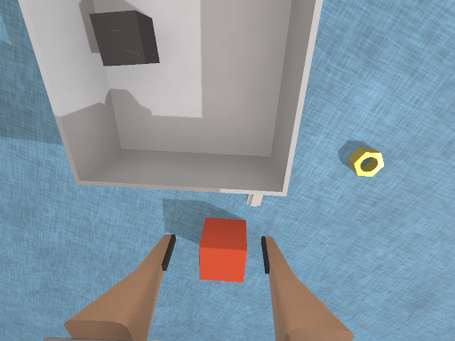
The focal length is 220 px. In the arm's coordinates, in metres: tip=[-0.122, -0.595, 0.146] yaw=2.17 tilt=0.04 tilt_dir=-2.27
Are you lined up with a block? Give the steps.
Block: pixel (223, 249)
Where the gripper would land: (223, 190)
Offset right in the image ≈ 0.002 m
Offset up in the image ≈ -0.031 m
Image right, in the arm's axes = (cos(yaw), sin(yaw)) = (cos(2.17), sin(2.17)) = (-0.564, 0.826)
Image up, in the arm's axes = (-sin(yaw), cos(yaw)) = (-0.826, -0.564)
Move = offset right · image right + offset up · image up = 0.002 · (-0.564, 0.826) + (-0.031) · (-0.826, -0.564) = (0.024, 0.019) m
Goal = tip + move = (-0.122, -0.595) + (0.024, 0.019) = (-0.098, -0.576) m
Distance to move = √(0.024² + 0.019²) = 0.031 m
Lined up (within 0.02 m)? 0.031 ≥ 0.02, so no
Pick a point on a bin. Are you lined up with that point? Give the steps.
Bin: pixel (184, 100)
Where the gripper would land: (223, 190)
Offset right in the image ≈ -0.027 m
Offset up in the image ≈ 0.076 m
Image right, in the arm's axes = (cos(yaw), sin(yaw)) = (cos(2.17), sin(2.17)) = (-0.564, 0.826)
Image up, in the arm's axes = (-sin(yaw), cos(yaw)) = (-0.826, -0.564)
Move = offset right · image right + offset up · image up = -0.027 · (-0.564, 0.826) + 0.076 · (-0.826, -0.564) = (-0.048, -0.065) m
Goal = tip + move = (-0.122, -0.595) + (-0.048, -0.065) = (-0.170, -0.660) m
Distance to move = √((-0.048)² + (-0.065)²) = 0.081 m
Lined up (within 0.02 m)? 0.081 ≥ 0.02, so no
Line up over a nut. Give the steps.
Nut: pixel (370, 166)
Where the gripper would land: (223, 190)
Offset right in the image ≈ 0.114 m
Offset up in the image ≈ 0.027 m
Image right, in the arm's axes = (cos(yaw), sin(yaw)) = (cos(2.17), sin(2.17)) = (-0.564, 0.826)
Image up, in the arm's axes = (-sin(yaw), cos(yaw)) = (-0.826, -0.564)
Move = offset right · image right + offset up · image up = 0.114 · (-0.564, 0.826) + 0.027 · (-0.826, -0.564) = (-0.087, 0.079) m
Goal = tip + move = (-0.122, -0.595) + (-0.087, 0.079) = (-0.209, -0.516) m
Distance to move = √((-0.087)² + 0.079²) = 0.118 m
Lined up already (within 0.02 m)? 0.118 ≥ 0.02, so no
